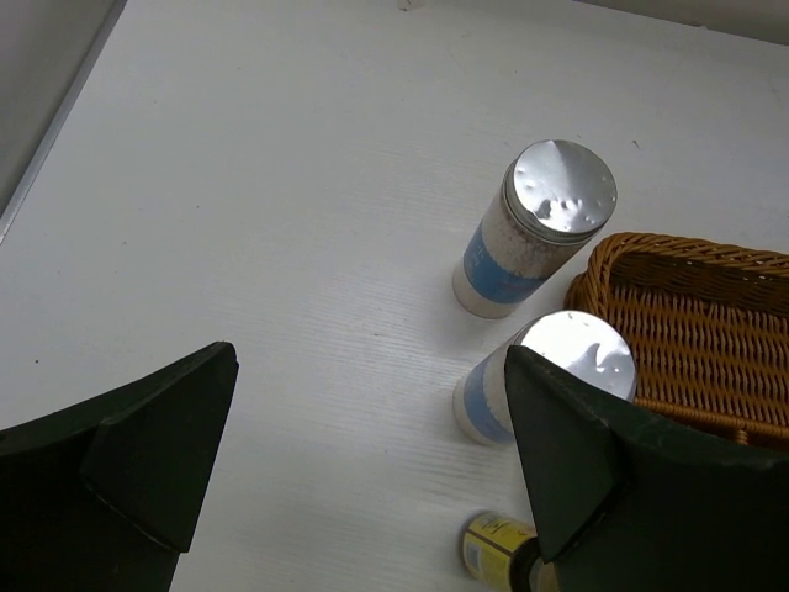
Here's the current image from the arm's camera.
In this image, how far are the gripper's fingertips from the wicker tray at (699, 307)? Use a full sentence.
From the end effector fingertips to the wicker tray at (699, 307) it is 35.7 centimeters.

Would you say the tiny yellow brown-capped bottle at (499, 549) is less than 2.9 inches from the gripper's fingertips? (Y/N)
N

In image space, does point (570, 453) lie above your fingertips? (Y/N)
N.

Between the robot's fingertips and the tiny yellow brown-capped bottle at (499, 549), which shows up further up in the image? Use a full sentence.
In the image, the robot's fingertips appear further up.

